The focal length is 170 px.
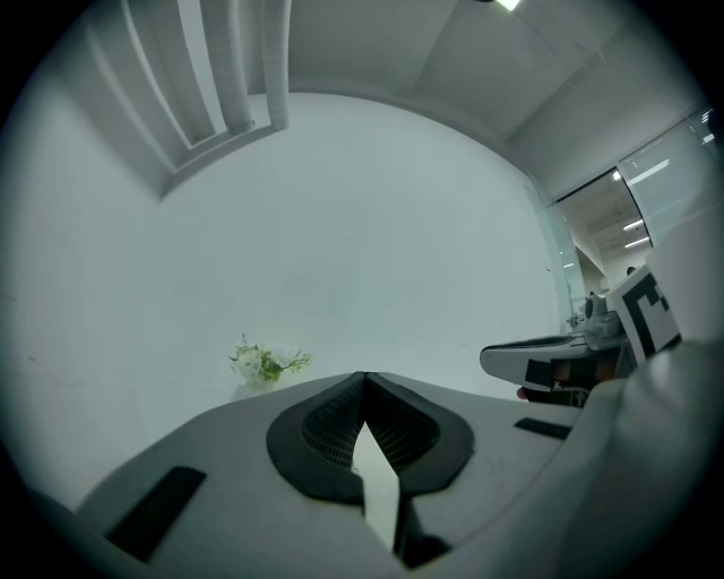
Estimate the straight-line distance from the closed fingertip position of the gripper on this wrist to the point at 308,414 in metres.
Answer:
0.059

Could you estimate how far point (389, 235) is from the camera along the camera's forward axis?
61.1cm

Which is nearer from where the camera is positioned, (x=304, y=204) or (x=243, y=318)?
(x=243, y=318)

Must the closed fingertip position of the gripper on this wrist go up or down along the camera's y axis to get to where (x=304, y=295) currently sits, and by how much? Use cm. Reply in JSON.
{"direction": "up", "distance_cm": 3.1}

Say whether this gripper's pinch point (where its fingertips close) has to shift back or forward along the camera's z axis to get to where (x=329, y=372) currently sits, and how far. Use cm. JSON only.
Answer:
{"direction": "forward", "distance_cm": 36.3}

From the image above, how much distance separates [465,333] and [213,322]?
887mm

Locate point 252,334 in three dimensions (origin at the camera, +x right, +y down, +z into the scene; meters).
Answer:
(-0.327, 0.135, 0.443)

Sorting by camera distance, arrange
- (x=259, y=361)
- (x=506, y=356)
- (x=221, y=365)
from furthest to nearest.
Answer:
(x=221, y=365), (x=259, y=361), (x=506, y=356)

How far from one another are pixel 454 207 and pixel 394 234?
0.400m

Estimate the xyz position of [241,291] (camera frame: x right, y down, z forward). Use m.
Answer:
(-0.374, 0.009, 0.459)

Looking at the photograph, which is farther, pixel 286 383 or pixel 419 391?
pixel 286 383

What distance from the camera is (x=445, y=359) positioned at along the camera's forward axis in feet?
1.850

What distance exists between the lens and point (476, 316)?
63.6cm

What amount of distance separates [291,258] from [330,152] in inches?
21.06

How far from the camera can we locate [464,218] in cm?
73.5

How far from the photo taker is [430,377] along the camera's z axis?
53.6 centimetres

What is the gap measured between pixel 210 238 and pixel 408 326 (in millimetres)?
750

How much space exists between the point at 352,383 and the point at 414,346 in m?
0.511

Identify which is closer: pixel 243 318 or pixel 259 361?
pixel 259 361

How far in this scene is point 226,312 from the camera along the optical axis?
1.428 ft

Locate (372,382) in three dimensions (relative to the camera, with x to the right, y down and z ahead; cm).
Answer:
(0.5, 5.6, 9.4)

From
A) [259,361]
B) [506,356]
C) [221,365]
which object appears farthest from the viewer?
[221,365]

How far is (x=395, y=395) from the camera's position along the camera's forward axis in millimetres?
76

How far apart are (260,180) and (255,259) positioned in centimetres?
33.7

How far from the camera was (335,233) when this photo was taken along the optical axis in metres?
0.563

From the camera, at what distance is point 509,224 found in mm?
850

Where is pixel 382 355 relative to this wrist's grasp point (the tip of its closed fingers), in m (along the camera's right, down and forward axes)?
(0.053, 0.161, 0.409)
